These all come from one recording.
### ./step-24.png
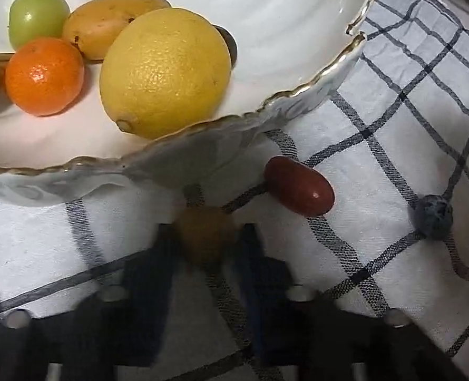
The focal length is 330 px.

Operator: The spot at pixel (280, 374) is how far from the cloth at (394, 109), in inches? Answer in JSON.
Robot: {"estimate_in": 6.4}
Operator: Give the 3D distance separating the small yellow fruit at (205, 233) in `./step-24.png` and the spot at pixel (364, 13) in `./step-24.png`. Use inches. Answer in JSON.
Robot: {"estimate_in": 4.5}
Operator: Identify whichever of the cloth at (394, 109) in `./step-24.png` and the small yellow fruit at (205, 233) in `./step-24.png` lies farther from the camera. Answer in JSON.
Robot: {"estimate": "cloth"}
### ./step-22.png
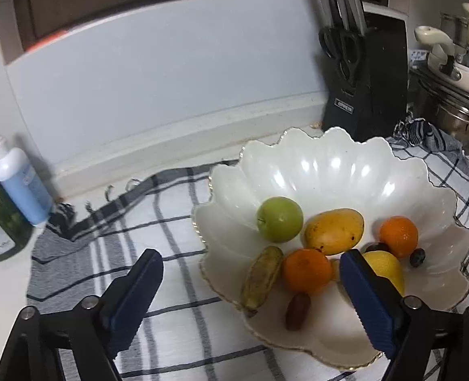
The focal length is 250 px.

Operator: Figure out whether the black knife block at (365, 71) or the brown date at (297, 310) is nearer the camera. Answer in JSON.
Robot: {"estimate": "brown date"}
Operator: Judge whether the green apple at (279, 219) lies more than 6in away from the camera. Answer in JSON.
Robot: {"estimate": true}
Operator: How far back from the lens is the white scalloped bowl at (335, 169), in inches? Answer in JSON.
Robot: {"estimate_in": 12.2}
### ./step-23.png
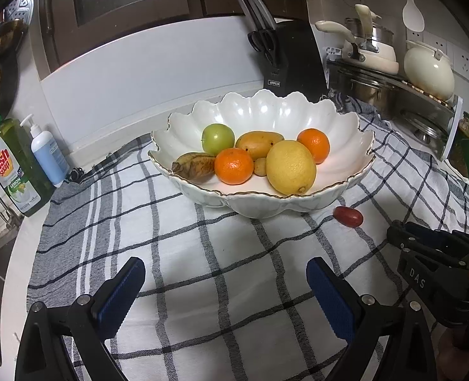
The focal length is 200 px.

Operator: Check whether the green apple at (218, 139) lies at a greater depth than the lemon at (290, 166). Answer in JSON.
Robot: {"estimate": true}
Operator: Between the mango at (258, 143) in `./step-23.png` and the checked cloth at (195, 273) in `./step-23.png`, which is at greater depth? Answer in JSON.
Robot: {"estimate": "mango"}
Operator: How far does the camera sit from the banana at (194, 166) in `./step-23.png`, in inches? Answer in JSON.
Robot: {"estimate_in": 7.5}
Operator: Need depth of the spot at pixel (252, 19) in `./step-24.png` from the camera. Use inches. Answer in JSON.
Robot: {"estimate_in": 8.2}
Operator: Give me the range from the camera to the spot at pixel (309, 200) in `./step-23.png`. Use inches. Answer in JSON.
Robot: {"estimate_in": 5.5}
